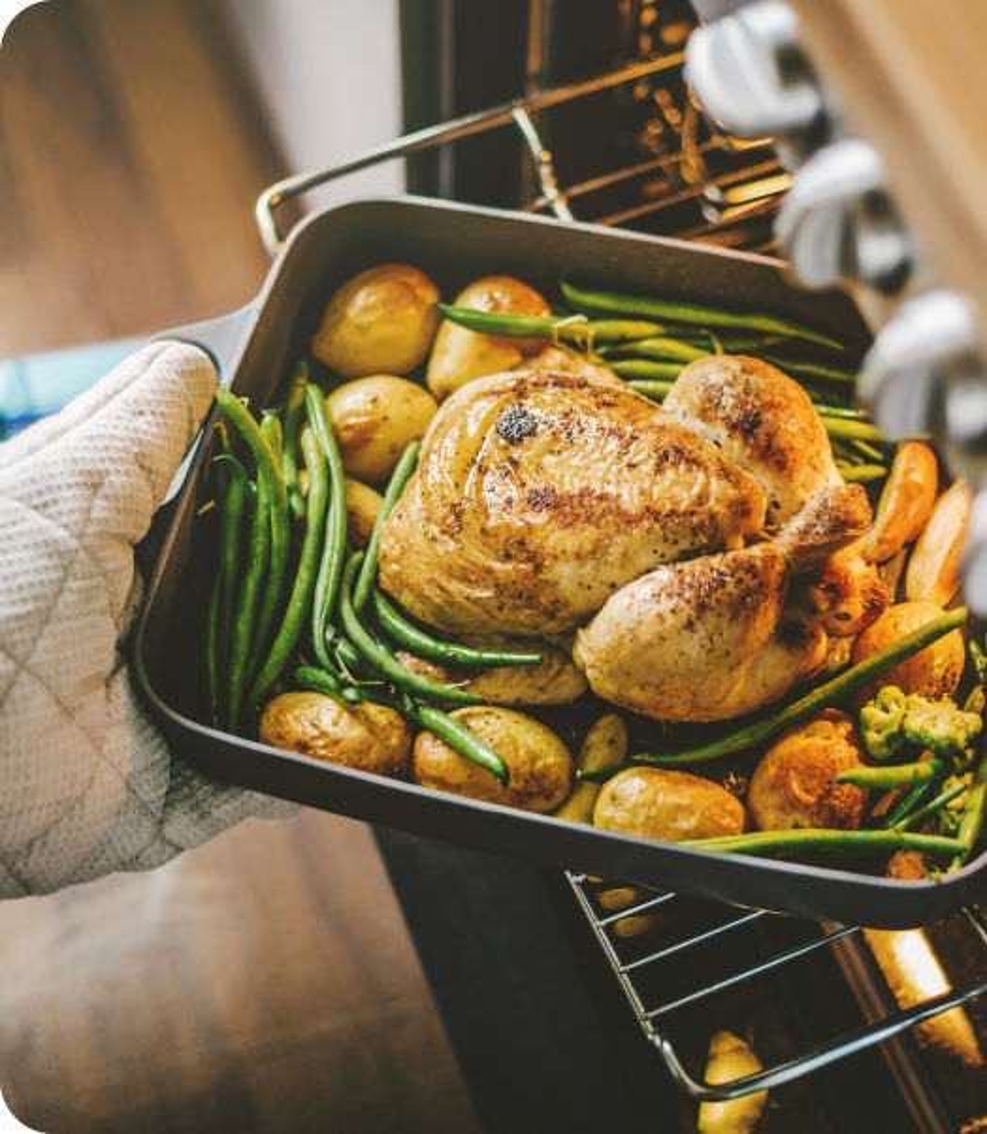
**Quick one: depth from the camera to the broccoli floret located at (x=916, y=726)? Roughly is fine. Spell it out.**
forty-nine centimetres

